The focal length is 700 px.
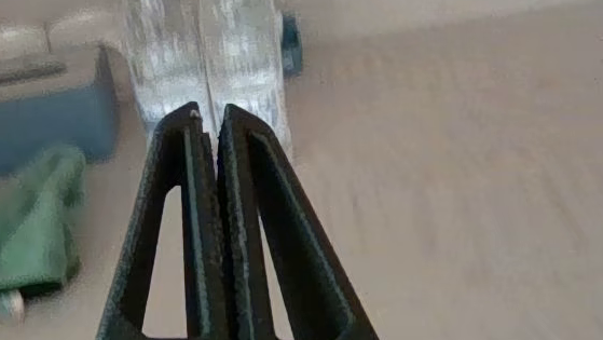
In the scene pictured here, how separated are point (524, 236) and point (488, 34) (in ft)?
1.235

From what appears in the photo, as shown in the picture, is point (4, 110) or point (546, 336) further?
point (4, 110)

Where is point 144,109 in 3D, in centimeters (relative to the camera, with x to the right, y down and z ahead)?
(-13.5, -5.2, 59.1)

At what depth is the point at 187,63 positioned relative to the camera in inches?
22.54

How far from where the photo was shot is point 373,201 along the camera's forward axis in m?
0.600

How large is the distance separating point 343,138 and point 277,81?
0.117m

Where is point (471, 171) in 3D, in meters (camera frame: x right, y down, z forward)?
(0.136, 0.001, 0.626)

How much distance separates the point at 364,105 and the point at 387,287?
0.889 feet

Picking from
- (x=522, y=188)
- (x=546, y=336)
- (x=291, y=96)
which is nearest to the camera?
(x=546, y=336)

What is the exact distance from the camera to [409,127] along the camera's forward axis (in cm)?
69.6

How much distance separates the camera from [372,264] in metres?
0.535

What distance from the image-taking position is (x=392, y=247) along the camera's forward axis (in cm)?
55.0

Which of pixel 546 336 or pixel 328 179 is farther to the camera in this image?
pixel 328 179

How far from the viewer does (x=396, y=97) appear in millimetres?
750

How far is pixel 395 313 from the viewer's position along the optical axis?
0.493 m

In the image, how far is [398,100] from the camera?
0.745m

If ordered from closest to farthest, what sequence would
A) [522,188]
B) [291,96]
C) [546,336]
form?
[546,336] → [522,188] → [291,96]

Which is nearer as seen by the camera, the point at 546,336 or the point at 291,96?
the point at 546,336

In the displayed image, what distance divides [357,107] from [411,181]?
0.468 ft

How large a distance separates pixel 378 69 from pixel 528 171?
238 millimetres

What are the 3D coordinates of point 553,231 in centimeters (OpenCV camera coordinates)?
(17.6, 4.4, 55.6)

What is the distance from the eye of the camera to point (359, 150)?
669 mm

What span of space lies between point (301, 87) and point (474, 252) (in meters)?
0.311
